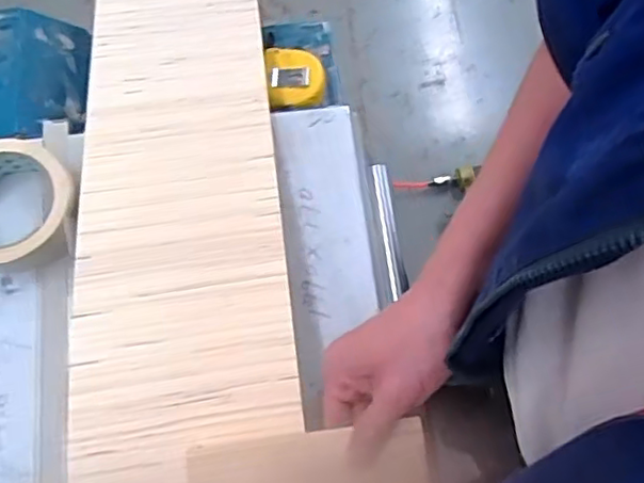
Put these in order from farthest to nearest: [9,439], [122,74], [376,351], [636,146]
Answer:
1. [122,74]
2. [9,439]
3. [376,351]
4. [636,146]

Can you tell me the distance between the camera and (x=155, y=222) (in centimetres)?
51.8

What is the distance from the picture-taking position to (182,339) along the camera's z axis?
1.564ft

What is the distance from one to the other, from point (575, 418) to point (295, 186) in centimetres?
31.4

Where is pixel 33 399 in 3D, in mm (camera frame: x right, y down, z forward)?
(-217, 117, 521)

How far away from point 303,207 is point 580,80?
0.31 m

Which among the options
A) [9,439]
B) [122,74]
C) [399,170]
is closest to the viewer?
[9,439]

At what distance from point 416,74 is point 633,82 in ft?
4.47

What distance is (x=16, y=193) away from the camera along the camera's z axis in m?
0.56

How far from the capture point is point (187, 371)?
0.47m

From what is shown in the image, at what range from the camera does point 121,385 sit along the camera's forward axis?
46.8 cm

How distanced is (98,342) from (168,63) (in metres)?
0.26

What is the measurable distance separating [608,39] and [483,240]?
0.17 meters

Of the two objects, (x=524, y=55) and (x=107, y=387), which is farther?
(x=524, y=55)

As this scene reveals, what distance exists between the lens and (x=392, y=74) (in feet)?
5.08

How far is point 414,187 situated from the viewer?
1.46 metres

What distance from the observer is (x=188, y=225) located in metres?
0.52

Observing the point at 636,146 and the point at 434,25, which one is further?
the point at 434,25

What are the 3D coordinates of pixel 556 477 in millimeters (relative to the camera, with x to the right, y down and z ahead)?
(104, 103, 300)

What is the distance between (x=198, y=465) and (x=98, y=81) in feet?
1.11

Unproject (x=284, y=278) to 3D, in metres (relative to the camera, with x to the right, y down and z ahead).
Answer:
(-0.028, 0.027, 0.497)

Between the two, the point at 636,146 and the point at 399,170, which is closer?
the point at 636,146

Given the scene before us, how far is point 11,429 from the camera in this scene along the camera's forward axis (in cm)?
51.7
